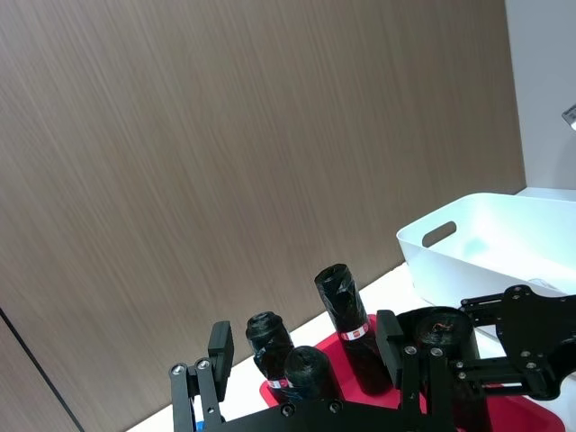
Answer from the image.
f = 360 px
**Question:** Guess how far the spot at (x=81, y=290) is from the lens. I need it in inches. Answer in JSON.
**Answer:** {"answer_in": 18.2}

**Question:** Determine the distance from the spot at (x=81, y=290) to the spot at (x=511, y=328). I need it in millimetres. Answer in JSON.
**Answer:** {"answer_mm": 480}

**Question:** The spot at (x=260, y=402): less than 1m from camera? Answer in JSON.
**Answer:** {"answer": true}

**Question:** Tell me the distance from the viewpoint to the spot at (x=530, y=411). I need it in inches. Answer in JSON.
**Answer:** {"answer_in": 11.5}

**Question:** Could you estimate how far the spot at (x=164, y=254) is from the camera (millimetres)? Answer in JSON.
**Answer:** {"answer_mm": 503}

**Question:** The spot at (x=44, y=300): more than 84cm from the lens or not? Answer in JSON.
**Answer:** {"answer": false}

